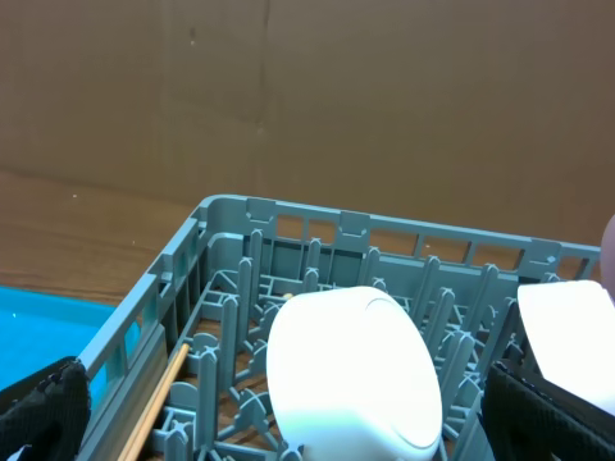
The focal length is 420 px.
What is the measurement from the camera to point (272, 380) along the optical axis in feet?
0.69

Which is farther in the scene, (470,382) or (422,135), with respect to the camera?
(422,135)

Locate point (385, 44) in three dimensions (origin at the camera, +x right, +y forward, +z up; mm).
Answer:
(98, 530, 236)

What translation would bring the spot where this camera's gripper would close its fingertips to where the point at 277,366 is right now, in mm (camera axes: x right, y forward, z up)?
(-10, 118, -36)

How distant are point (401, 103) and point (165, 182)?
1.210 feet

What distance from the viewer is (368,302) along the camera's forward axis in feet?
0.78

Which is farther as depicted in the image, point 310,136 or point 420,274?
point 310,136

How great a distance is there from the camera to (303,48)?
542 millimetres

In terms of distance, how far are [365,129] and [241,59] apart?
194mm

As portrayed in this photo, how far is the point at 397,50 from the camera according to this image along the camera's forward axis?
53.1 cm

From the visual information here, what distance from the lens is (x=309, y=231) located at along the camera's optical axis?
44.2 cm

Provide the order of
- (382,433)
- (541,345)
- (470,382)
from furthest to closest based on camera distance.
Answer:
(470,382), (541,345), (382,433)

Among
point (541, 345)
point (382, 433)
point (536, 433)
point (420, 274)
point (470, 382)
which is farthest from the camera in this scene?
point (420, 274)

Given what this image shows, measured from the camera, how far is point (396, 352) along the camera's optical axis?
0.23 m

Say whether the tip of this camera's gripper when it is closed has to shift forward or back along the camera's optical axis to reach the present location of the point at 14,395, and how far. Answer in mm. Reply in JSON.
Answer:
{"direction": "back", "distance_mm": 25}

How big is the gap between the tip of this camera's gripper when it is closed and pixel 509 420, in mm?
48

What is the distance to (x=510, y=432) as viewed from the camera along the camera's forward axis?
0.284 ft

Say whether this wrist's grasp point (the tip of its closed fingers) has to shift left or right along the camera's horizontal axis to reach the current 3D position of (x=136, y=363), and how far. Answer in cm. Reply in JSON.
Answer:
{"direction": "left", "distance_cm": 10.3}

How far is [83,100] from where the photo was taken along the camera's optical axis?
0.60 meters

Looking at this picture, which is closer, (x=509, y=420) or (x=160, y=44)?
(x=509, y=420)

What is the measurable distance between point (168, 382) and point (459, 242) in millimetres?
347

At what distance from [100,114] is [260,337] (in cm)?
45.3

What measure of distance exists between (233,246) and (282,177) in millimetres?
212

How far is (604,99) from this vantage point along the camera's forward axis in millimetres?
531

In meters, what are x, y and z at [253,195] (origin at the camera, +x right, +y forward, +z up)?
(-0.084, 0.633, 0.054)

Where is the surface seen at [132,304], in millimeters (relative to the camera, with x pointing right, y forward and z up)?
(-106, 246, -45)

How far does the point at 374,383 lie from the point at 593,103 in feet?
1.70
